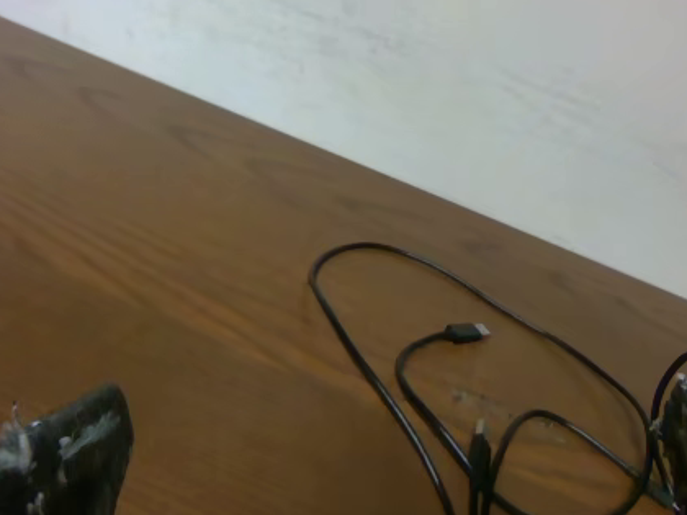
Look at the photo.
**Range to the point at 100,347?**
12.2 in

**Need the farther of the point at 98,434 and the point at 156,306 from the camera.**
the point at 156,306

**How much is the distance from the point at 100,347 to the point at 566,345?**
13.6 in

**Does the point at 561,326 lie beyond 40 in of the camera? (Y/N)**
N

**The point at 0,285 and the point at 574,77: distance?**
20.3 in

